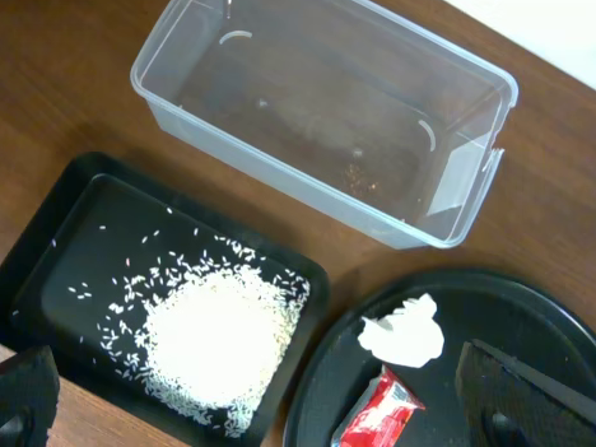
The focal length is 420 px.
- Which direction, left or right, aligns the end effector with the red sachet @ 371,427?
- Right!
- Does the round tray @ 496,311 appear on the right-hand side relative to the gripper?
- yes
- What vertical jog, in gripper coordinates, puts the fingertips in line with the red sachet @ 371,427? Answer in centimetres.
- Move 27.0 cm down.
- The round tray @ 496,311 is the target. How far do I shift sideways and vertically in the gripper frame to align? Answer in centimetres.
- Shift 24.6 cm right and 20.5 cm down.
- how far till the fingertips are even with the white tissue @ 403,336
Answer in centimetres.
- Estimated 22.3 cm.
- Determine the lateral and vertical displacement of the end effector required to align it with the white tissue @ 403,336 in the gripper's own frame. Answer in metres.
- It's 0.131 m right and 0.193 m down.
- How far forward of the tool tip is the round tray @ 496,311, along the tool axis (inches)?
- That'd be 10.8 in.
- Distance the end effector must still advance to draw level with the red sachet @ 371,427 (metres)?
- Approximately 0.188 m.
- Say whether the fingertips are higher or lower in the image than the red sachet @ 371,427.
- In the image, the fingertips appear higher than the red sachet @ 371,427.
